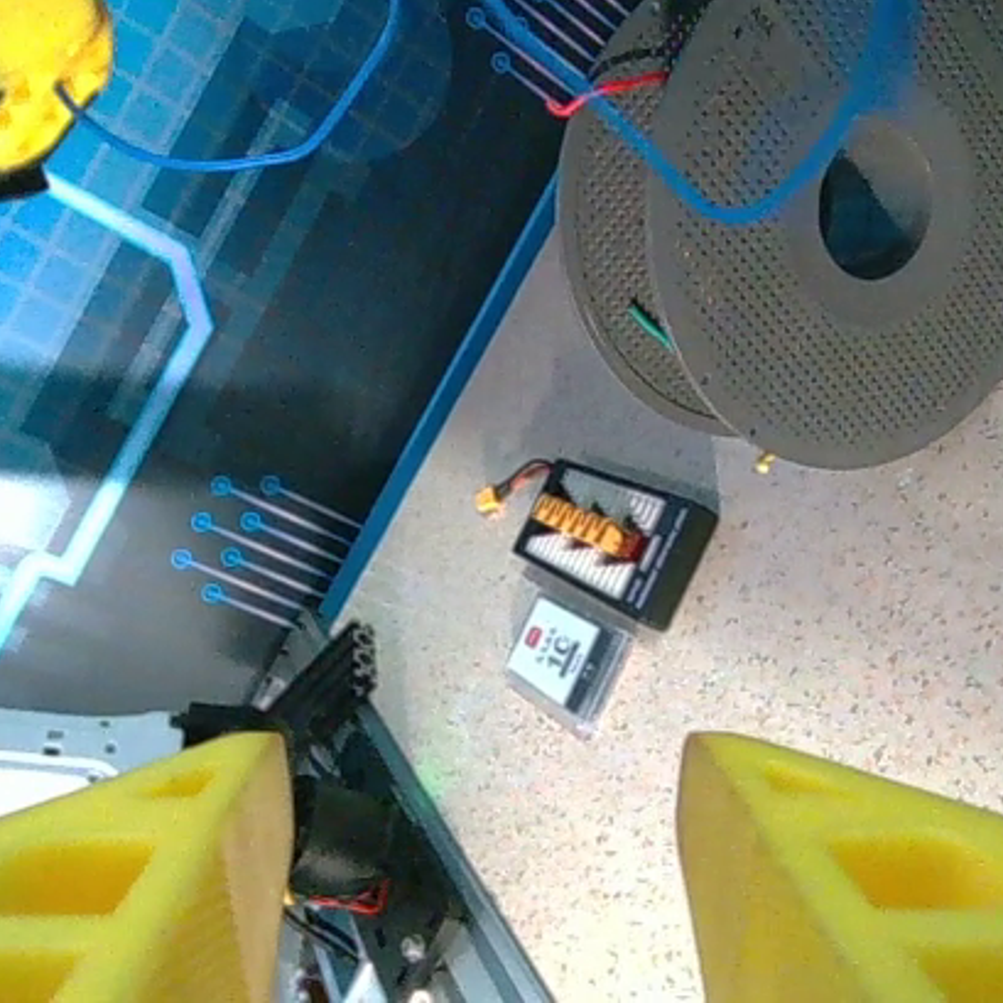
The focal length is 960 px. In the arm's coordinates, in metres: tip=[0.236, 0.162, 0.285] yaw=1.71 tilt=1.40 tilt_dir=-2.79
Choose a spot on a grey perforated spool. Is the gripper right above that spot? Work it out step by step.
Grey perforated spool: pixel (604, 261)
Spot straight below the gripper: right of the picture
Offset right in the picture ~ -0.062 m
Offset up in the picture ~ 0.283 m
Picture right, in the arm's axes = (cos(yaw), sin(yaw)) = (cos(1.71), sin(1.71)) = (-0.139, 0.990)
Picture up, in the arm's axes = (-sin(yaw), cos(yaw)) = (-0.990, -0.139)
Move = offset right * picture right + offset up * picture up = -0.062 * (-0.139, 0.990) + 0.283 * (-0.990, -0.139) = (-0.272, -0.101) m
Goal = tip + move = (0.236, 0.162) + (-0.272, -0.101) = (-0.036, 0.061) m
Length of the move = sqrt((-0.272)**2 + (-0.101)**2) = 0.290 m
Lined up (within 0.02 m)? 0.290 >= 0.02, so no
